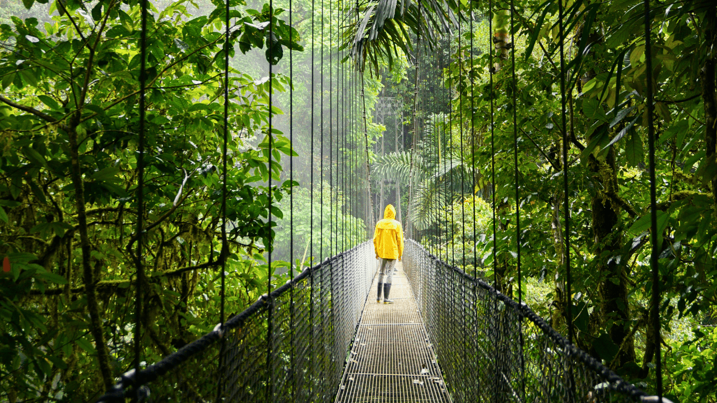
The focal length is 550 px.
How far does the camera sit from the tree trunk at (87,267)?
Approximately 4.59m
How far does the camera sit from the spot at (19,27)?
Approximately 4.95m
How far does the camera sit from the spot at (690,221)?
Approximately 3.95m
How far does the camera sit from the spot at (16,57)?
Approximately 4.83m
